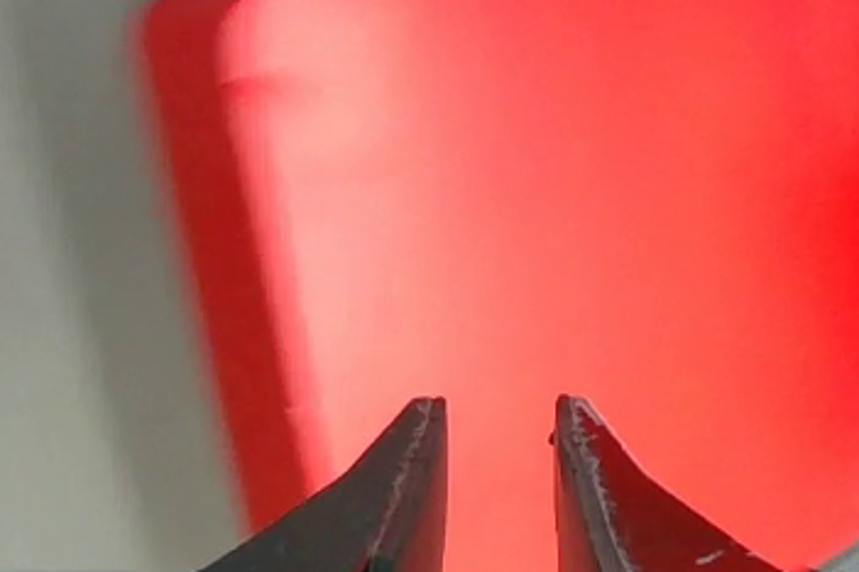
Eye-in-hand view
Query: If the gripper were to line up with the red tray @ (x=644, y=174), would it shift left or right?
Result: Right
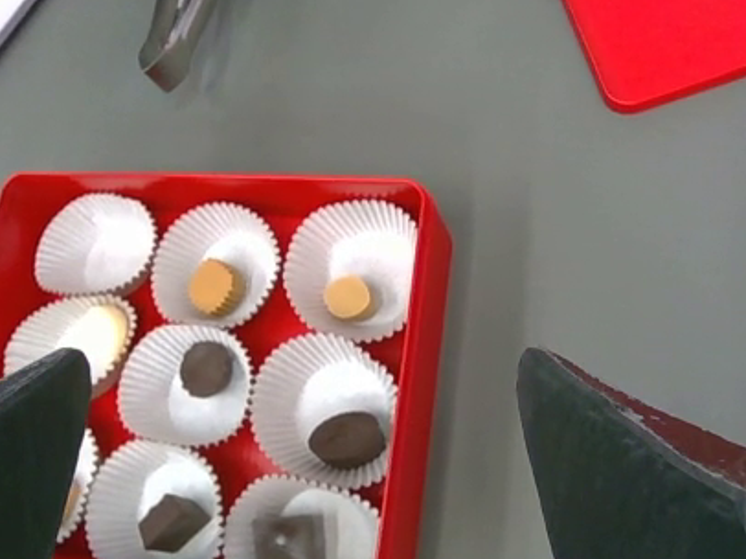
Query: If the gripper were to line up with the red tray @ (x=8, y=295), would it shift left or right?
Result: Left
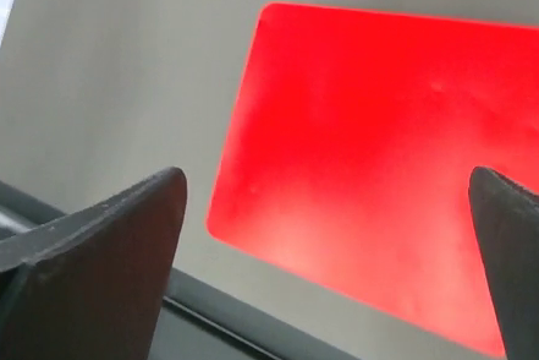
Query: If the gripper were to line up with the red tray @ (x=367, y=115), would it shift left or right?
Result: Right
